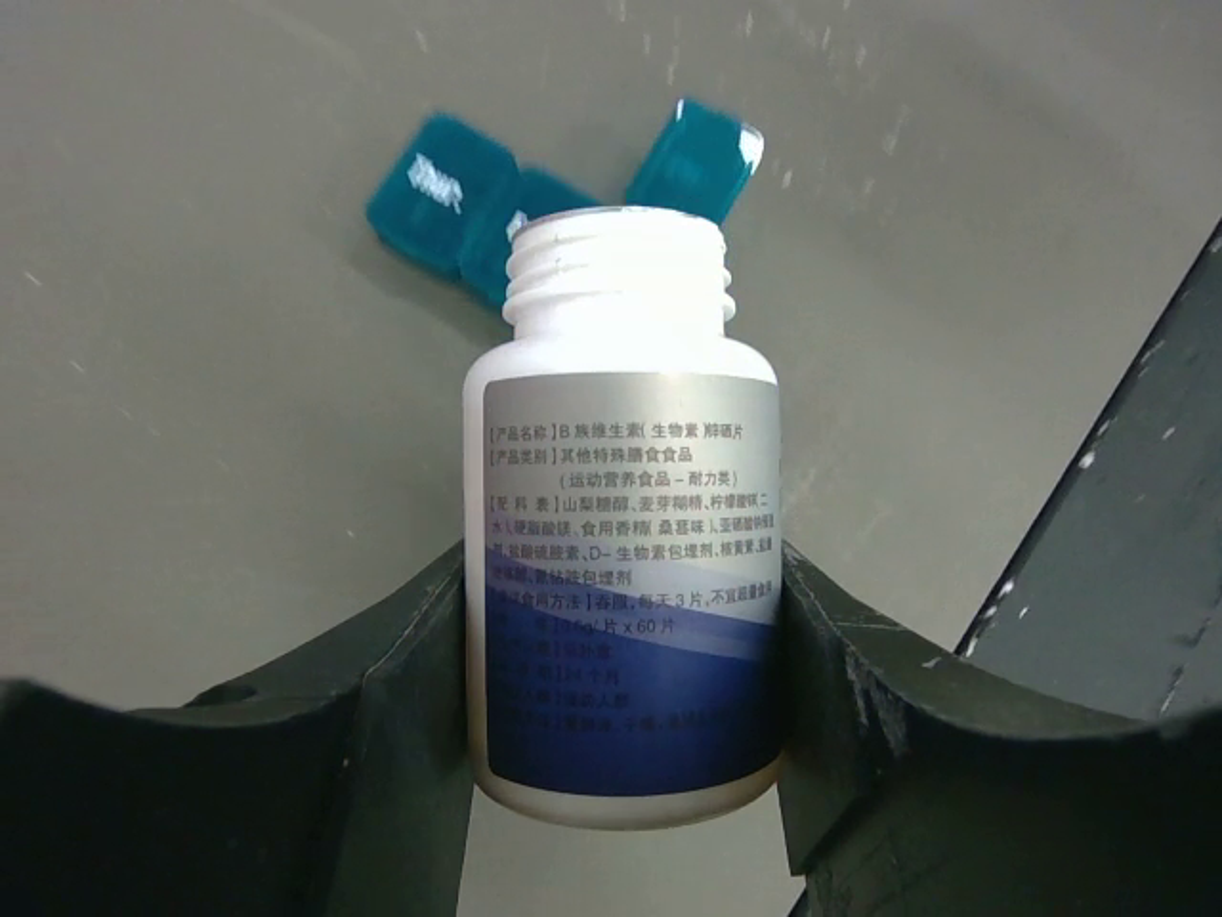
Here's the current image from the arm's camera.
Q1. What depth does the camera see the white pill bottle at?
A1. Around 0.097 m

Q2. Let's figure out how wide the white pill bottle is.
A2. Around 0.046 m

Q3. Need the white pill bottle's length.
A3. Around 0.083 m

